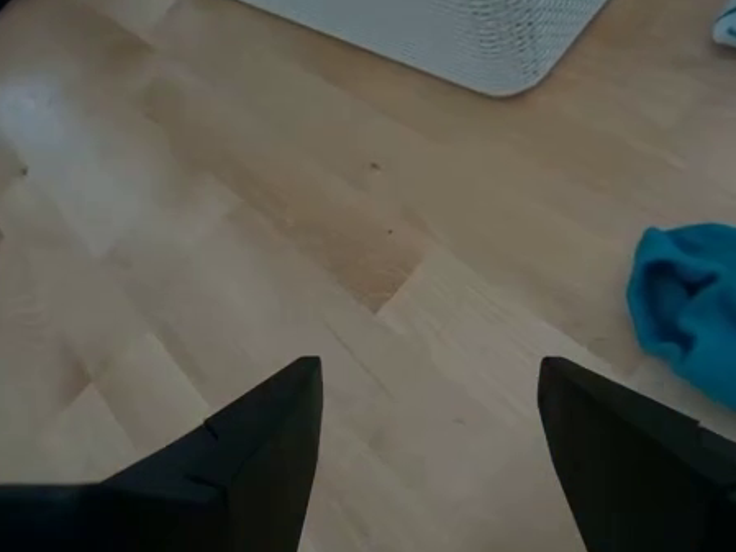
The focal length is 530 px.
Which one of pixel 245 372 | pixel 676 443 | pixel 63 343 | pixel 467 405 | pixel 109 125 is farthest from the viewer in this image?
pixel 109 125

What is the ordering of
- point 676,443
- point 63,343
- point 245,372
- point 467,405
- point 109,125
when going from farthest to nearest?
point 109,125, point 63,343, point 245,372, point 467,405, point 676,443

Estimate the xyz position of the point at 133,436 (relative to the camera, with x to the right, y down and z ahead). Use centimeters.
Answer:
(-12.1, 8.3, 27.4)

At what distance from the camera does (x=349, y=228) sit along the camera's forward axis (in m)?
0.278

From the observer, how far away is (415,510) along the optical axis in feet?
0.691

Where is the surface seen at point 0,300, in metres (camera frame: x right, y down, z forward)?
(-0.247, 0.017, 0.358)

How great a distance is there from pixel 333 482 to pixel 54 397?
18.4 centimetres

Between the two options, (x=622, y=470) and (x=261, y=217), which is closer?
(x=622, y=470)

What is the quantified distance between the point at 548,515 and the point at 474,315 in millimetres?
85

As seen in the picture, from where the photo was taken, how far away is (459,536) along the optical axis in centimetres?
20.1

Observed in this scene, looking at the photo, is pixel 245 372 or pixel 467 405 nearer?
pixel 467 405

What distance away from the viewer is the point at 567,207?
0.239m

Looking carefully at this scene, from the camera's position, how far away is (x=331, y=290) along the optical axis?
0.873 feet

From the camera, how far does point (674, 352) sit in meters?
0.193

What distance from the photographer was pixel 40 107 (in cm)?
43.8

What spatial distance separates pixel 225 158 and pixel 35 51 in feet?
0.934

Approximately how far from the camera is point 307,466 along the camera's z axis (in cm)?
9.2

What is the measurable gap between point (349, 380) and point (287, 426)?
0.165m

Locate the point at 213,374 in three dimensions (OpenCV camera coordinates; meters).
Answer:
(-0.079, 0.050, 0.272)

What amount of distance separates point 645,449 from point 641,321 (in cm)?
14.9

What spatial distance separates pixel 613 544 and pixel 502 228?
0.602 ft

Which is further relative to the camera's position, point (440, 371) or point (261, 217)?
point (261, 217)

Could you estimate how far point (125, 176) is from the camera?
36.3 cm
